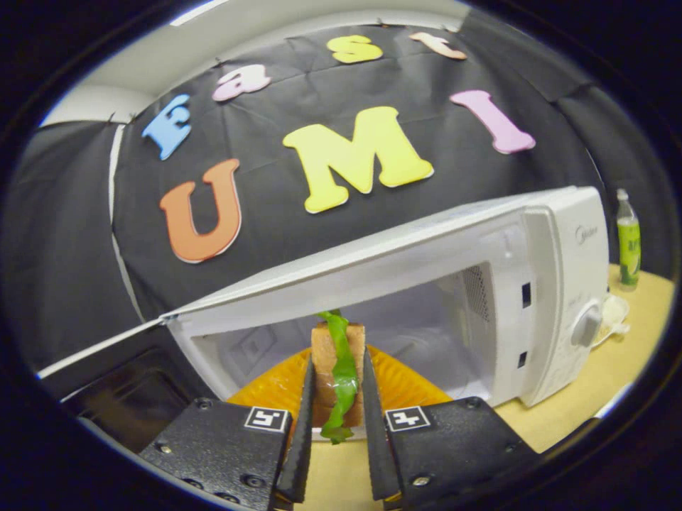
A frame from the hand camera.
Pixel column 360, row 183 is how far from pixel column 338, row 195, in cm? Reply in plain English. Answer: The Euclidean distance from pixel column 338, row 195 to pixel column 360, row 183 measures 6.6 centimetres.
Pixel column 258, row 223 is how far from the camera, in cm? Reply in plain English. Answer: Pixel column 258, row 223 has a depth from the camera of 59.4 centimetres.
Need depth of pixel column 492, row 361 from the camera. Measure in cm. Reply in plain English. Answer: Pixel column 492, row 361 appears at a camera distance of 16.3 centimetres.
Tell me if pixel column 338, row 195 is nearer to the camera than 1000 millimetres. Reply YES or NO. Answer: YES.
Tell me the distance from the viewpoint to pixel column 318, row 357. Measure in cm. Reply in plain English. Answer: From where the picture was taken, pixel column 318, row 357 is about 11.8 centimetres away.
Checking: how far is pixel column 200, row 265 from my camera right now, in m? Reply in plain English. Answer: Pixel column 200, row 265 lies at roughly 0.554 metres from the camera.
